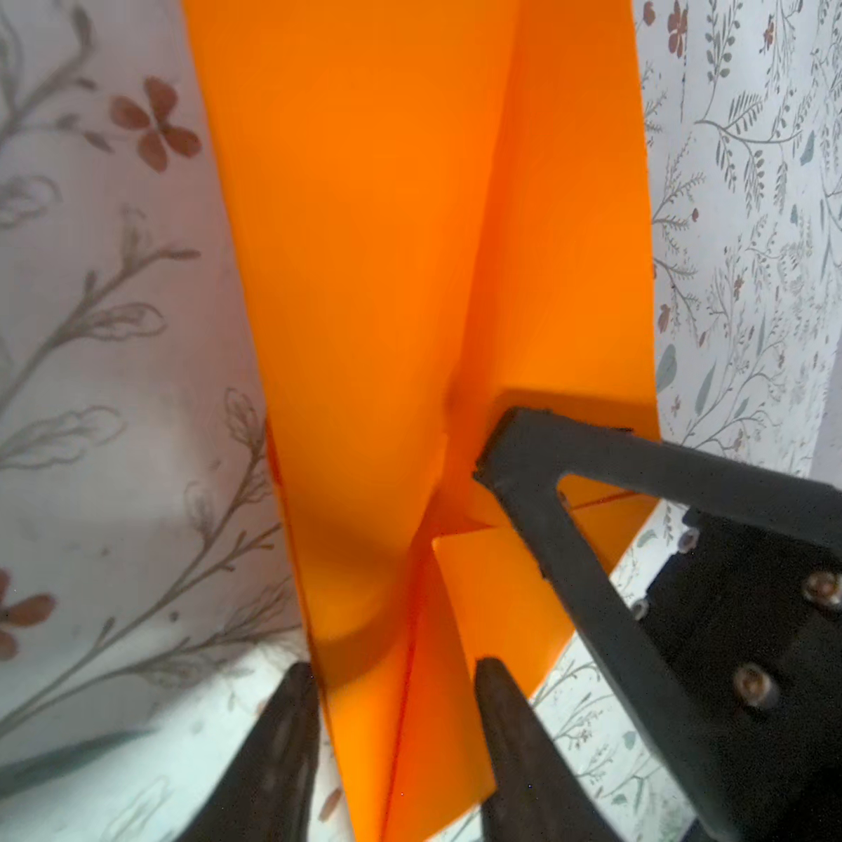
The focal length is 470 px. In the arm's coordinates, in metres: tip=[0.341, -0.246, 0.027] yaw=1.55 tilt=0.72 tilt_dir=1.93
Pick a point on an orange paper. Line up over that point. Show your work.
Orange paper: at (429, 144)
Going straight down, the gripper lands at: (345, 640)
Gap right in the image ~ 0.014 m
Gap up in the image ~ 0.098 m
Image right, in the arm's axes = (cos(yaw), sin(yaw)) = (cos(1.55), sin(1.55)) = (0.021, 1.000)
Image up, in the arm's axes = (-sin(yaw), cos(yaw)) = (-1.000, 0.021)
Move = gap right * image right + gap up * image up = 0.014 * (0.021, 1.000) + 0.098 * (-1.000, 0.021) = (-0.098, 0.016) m
Target = tip + move = (0.341, -0.246) + (-0.098, 0.016) = (0.243, -0.230) m
Length of the move = sqrt((-0.098)**2 + 0.016**2) = 0.099 m
Lined up before the move (within 0.02 m)? 0.099 >= 0.02, so no
